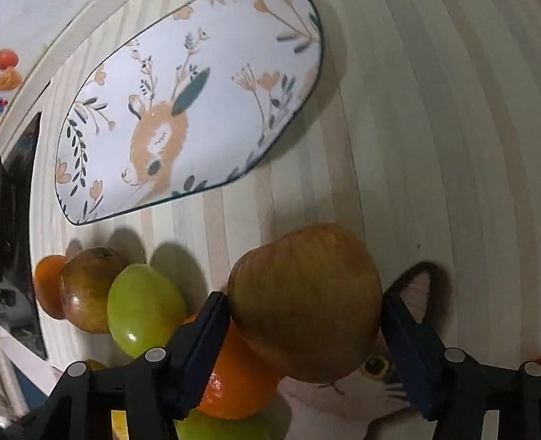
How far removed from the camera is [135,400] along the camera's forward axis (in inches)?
2.27

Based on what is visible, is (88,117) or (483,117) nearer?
(483,117)

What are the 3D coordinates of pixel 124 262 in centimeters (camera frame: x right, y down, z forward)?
(-11.4, 3.2, 20.4)

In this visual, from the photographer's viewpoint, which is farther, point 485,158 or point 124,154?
point 124,154

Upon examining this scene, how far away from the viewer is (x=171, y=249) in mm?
194

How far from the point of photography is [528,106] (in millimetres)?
103

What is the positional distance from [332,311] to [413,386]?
0.123 ft

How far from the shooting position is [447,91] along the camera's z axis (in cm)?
12.4

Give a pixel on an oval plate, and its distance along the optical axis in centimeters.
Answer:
(194,101), 18.5 centimeters

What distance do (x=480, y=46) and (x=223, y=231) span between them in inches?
7.74

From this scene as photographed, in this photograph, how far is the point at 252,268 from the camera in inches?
4.22

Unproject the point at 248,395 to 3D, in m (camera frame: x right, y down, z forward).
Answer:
(-0.013, 0.084, 0.121)

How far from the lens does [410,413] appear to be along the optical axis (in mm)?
122

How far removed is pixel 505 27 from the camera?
0.345 feet

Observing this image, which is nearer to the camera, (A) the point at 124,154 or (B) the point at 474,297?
(B) the point at 474,297

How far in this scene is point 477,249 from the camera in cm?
11.6

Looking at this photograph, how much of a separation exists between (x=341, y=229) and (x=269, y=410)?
0.131m

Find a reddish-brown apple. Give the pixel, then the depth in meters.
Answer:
[306,303], 0.094 meters

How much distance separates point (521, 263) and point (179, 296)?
196 mm
